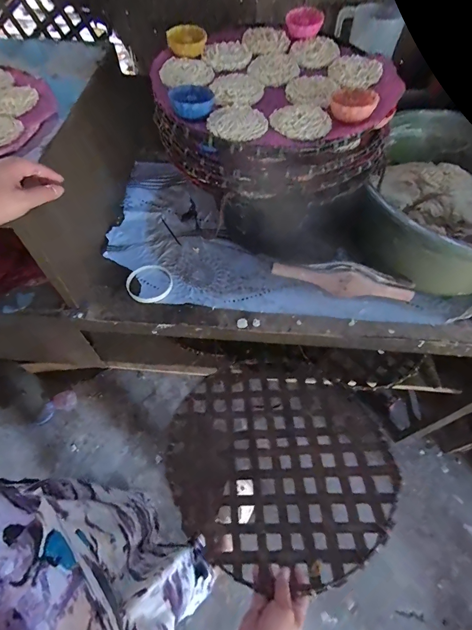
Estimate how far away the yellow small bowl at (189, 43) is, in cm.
53.3
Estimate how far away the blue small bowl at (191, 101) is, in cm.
46.5
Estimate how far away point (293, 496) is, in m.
0.595
